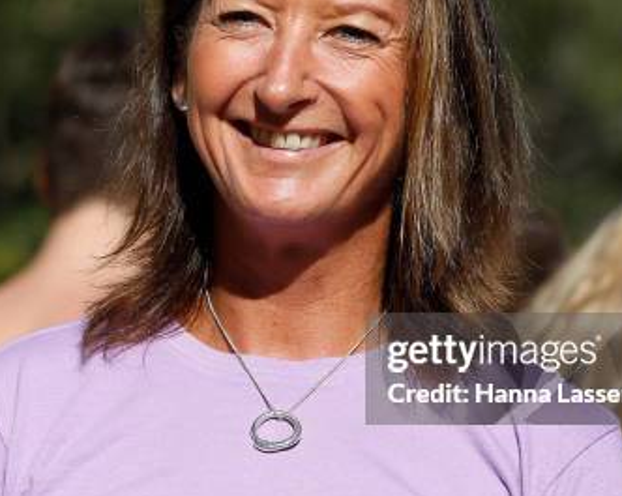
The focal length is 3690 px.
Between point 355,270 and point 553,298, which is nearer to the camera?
point 355,270

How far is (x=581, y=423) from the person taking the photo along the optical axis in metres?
4.30

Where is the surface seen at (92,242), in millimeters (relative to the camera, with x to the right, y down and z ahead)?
(-404, -10, 6824)

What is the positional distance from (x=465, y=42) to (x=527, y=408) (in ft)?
1.62

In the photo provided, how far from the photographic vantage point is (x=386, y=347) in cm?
456

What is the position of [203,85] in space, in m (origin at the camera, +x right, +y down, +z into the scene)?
(-0.13, -0.20, 4.51)

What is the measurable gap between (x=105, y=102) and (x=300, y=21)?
2.63 meters

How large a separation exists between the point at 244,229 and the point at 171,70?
1.20 ft

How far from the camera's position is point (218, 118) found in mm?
4494

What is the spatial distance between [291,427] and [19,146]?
89.6 ft

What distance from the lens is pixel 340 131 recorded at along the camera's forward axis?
4433 millimetres

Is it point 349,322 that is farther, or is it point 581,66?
point 581,66

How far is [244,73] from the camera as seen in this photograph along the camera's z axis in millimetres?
4431

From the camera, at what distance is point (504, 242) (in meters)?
4.69

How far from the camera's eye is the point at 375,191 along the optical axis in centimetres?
458

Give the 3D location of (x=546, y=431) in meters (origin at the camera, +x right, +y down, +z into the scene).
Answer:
(0.27, 0.21, 4.27)

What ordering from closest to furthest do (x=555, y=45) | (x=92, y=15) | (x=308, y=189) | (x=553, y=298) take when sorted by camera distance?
(x=308, y=189)
(x=553, y=298)
(x=92, y=15)
(x=555, y=45)

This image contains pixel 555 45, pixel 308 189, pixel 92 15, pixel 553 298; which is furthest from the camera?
pixel 555 45

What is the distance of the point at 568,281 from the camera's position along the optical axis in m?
6.34

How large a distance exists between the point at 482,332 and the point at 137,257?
56 cm

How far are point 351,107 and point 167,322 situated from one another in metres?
0.41

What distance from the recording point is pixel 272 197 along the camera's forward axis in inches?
175
